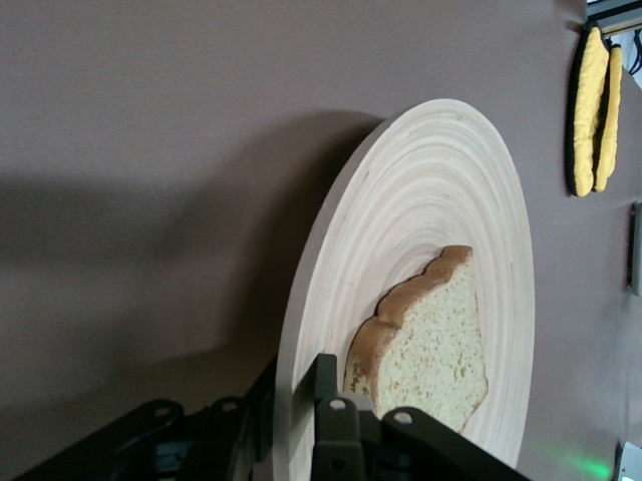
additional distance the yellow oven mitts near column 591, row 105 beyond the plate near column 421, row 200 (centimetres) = 33.6
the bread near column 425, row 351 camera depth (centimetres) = 21.8
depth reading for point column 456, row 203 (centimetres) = 26.0
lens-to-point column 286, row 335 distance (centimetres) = 13.8
